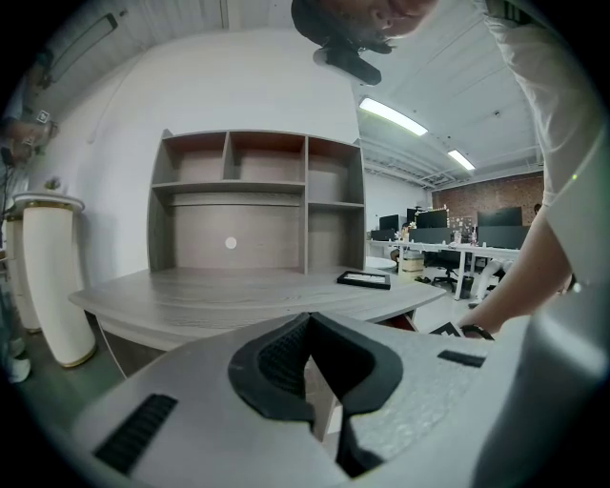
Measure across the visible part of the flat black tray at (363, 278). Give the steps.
Real size ≈ 15.5 cm
Opposite edges: (339, 276), (390, 283)
Size in the image = √((390 − 339)² + (283 − 276)²) = 51 px
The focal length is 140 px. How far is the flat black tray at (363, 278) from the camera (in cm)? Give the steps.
Depth = focal length × real size / size in the image = 140 × 15.5 / 51 = 42.5 cm
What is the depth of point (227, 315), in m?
0.227
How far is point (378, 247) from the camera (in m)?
3.785
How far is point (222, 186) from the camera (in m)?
0.483
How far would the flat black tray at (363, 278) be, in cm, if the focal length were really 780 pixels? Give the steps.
Depth = focal length × real size / size in the image = 780 × 15.5 / 51 = 237.1 cm
